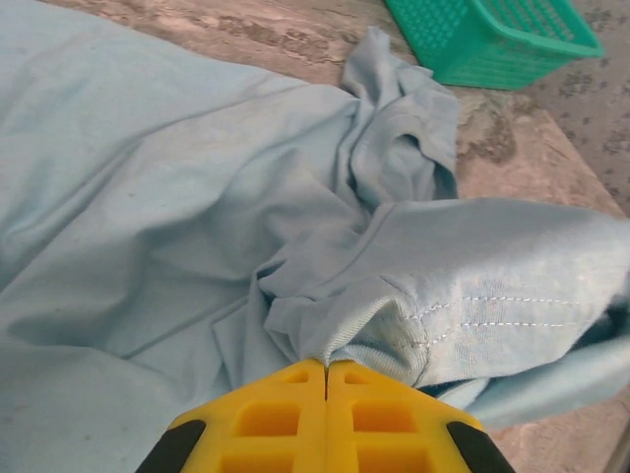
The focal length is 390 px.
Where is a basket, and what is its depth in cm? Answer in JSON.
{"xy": [477, 43], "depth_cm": 40.5}
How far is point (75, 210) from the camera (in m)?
0.222
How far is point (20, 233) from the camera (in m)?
0.200
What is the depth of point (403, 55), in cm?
47.8
